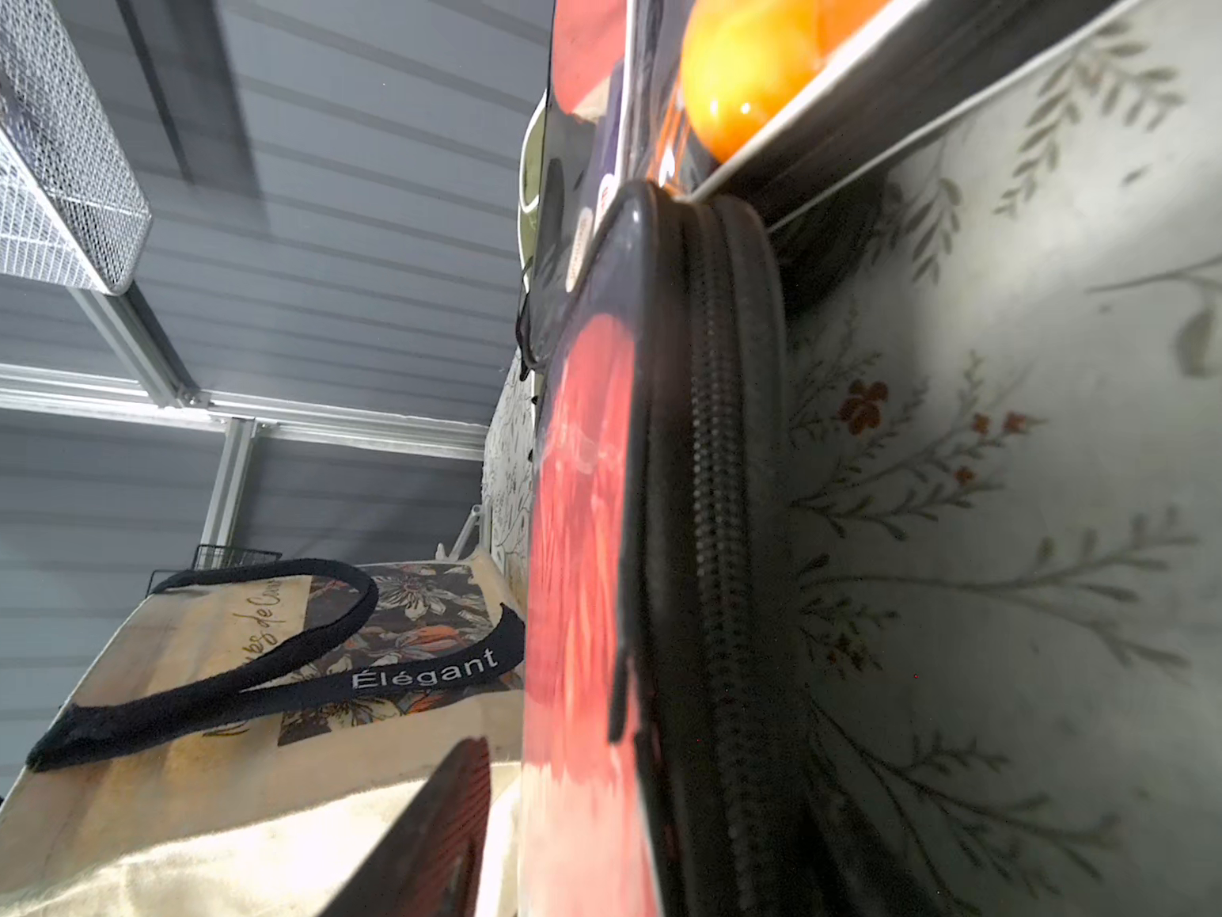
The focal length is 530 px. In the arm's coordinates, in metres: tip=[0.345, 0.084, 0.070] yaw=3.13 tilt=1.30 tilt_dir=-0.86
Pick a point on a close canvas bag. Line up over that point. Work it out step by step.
Close canvas bag: pixel (176, 833)
Going straight down, the gripper lands at: (892, 756)
Gap right in the image: about -0.226 m
Gap up in the image: about -0.048 m
Image right, in the arm's axes = (cos(yaw), sin(yaw)) = (cos(3.13), sin(3.13)) = (-1.000, 0.012)
Image up, in the arm's axes = (-sin(yaw), cos(yaw)) = (-0.012, -1.000)
Move = gap right * image right + gap up * image up = -0.226 * (-1.000, 0.012) + (-0.048) * (-0.012, -1.000) = (0.227, 0.045) m
Target = tip + move = (0.345, 0.084) + (0.227, 0.045) = (0.572, 0.129) m
Length of the move = sqrt(0.227^2 + 0.045^2) = 0.231 m
Lined up already (within 0.02 m)? 0.231 >= 0.02, so no
